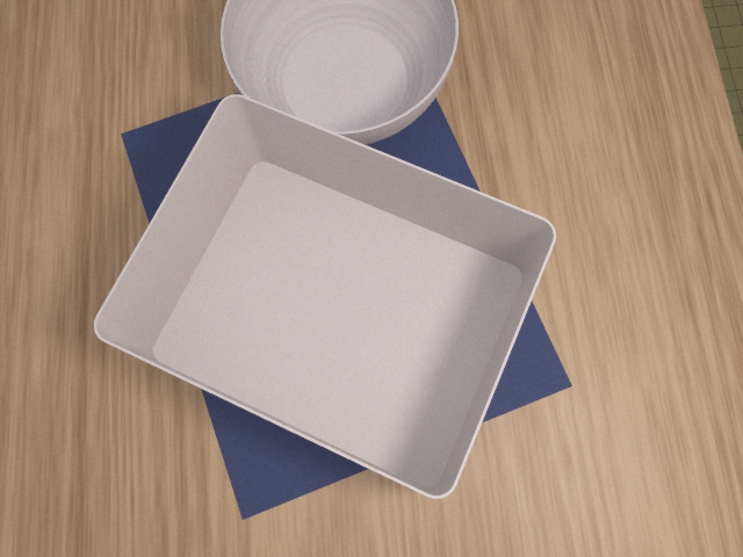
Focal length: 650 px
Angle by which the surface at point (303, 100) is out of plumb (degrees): 90
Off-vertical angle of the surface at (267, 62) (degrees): 40
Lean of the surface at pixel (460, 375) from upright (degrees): 90
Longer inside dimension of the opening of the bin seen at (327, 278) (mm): 262
